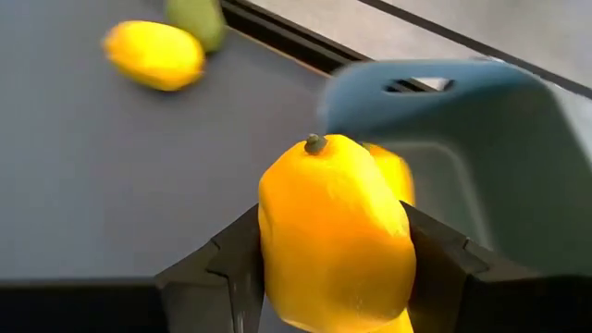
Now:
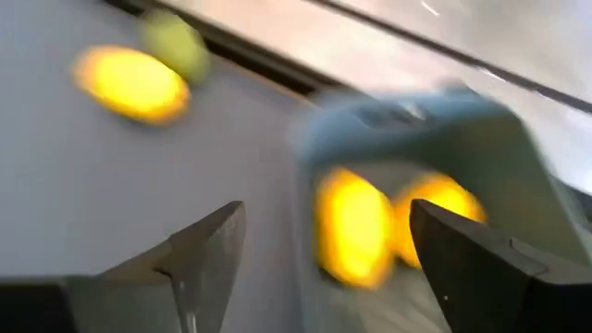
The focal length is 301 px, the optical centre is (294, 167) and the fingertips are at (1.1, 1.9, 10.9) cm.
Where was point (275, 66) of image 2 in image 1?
[293, 37]
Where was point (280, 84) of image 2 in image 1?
[297, 59]
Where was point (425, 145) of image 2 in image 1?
[447, 117]
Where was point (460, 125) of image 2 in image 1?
[482, 91]
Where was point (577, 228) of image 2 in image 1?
out of view
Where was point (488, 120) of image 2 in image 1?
[512, 85]
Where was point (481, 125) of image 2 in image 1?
[504, 90]
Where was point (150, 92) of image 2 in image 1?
[173, 57]
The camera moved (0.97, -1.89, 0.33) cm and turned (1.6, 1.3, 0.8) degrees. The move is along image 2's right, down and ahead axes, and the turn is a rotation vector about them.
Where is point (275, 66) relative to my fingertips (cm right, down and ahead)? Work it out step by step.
In image 1: (293, 37)
Lens distortion: small
Corrected for the turn = (293, 37) rotated by (-1.6, -1.3, -0.8) degrees = (284, 47)
Parallax in y = 47 - 66 = -19 px
Pixels from centre = 47 - 167 = -120 px
Depth = (focal length * move down - pixels from centre * move ahead) / parallax = (301 * (-1.89) - (-120) * 0.33) / (-19) = (-568.89 - (-39.6)) / (-19) = -529.29 / (-19) = 27.9 cm
Right of the camera = (x - centre x) * depth / focal length = (275 - 294) * 27.9 / 301 = -1.8 cm
Down from the camera = (y - centre y) * depth / focal length = (66 - 167) * 27.9 / 301 = -9.4 cm
From the fingertips = (right, down, depth) - fingertips = (-1.8, -9.4, 27.9) - (1.1, 1.9, 10.9) = (-2.9, -11.3, 17.0) cm
Would the fingertips close on that exact spot? no
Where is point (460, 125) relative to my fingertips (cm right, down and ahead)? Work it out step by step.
In image 1: (482, 91)
Lens distortion: small
Corrected for the turn = (482, 91) rotated by (-1.6, -1.3, -0.8) degrees = (470, 98)
Parallax in y = 98 - 125 = -27 px
Pixels from centre = 98 - 167 = -69 px
Depth = (focal length * move down - pixels from centre * move ahead) / parallax = (301 * (-1.89) - (-69) * 0.33) / (-27) = (-568.89 - (-22.77)) / (-27) = -546.12 / (-27) = 20.2 cm
Right of the camera = (x - centre x) * depth / focal length = (460 - 294) * 20.2 / 301 = 11.1 cm
Down from the camera = (y - centre y) * depth / focal length = (125 - 167) * 20.2 / 301 = -2.8 cm
From the fingertips = (right, down, depth) - fingertips = (11.1, -2.8, 20.2) - (1.1, 1.9, 10.9) = (10.0, -4.7, 9.3) cm
Would the fingertips close on that exact spot? no
